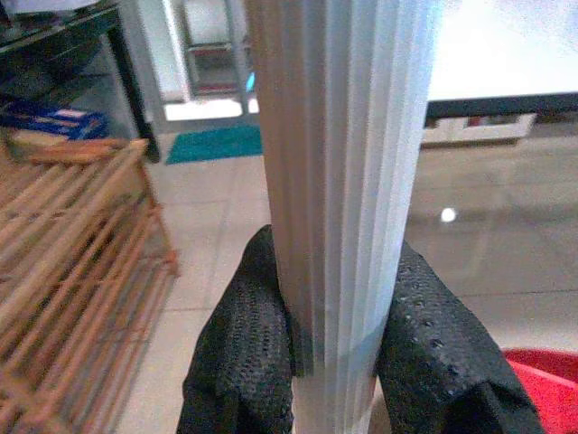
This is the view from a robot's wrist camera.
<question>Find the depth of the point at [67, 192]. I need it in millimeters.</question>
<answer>Roughly 752 millimeters</answer>
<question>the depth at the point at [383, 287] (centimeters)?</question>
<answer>Roughly 6.3 centimeters</answer>
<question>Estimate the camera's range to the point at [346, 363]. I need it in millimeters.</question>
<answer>Roughly 71 millimeters</answer>
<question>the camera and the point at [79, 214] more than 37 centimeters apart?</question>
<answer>Yes</answer>
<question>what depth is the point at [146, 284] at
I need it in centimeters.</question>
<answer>Roughly 108.4 centimeters</answer>
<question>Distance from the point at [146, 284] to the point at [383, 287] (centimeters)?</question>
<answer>Roughly 113.0 centimeters</answer>
